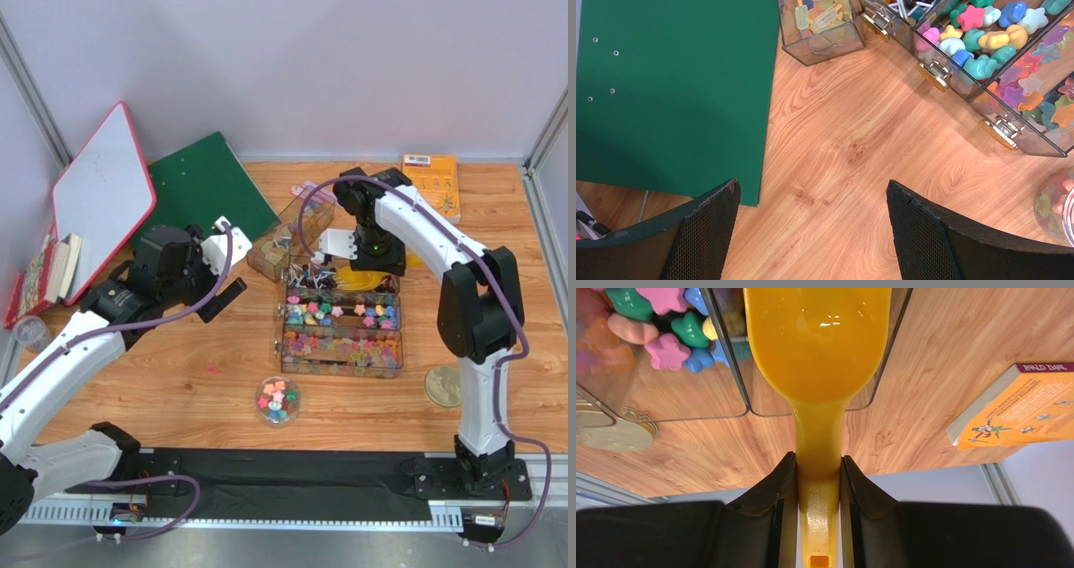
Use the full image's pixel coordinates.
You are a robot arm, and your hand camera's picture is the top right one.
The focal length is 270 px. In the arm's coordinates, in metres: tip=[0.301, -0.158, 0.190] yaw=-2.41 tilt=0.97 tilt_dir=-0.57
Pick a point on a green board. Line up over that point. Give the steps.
Green board: pixel (669, 93)
Going straight down, the gripper lands at: (868, 174)
Gap right in the image ≈ -0.265 m
Gap up in the image ≈ 0.108 m
Image right, in the arm's axes = (cos(yaw), sin(yaw)) = (cos(-2.41), sin(-2.41)) = (-0.744, -0.668)
Image up, in the arm's axes = (-sin(yaw), cos(yaw)) = (0.668, -0.744)
Move = gap right · image right + gap up · image up = -0.265 · (-0.744, -0.668) + 0.108 · (0.668, -0.744) = (0.269, 0.097) m
Target = tip + move = (0.301, -0.158) + (0.269, 0.097) = (0.570, -0.061) m
Length of the move = √(0.269² + 0.097²) = 0.286 m
Already lined up (within 0.02 m)? 0.286 ≥ 0.02, so no
